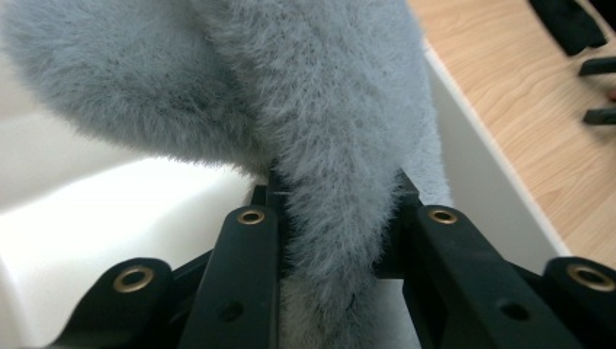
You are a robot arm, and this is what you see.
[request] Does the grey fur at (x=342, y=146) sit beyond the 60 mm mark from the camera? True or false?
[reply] True.
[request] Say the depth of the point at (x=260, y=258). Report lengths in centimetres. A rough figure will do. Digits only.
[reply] 6
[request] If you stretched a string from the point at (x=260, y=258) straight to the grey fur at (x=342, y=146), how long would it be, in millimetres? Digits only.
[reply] 37
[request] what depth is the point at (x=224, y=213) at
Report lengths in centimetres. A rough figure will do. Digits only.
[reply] 22
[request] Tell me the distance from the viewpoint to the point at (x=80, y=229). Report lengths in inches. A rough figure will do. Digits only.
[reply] 7
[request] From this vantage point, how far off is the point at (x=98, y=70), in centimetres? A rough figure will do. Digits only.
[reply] 9
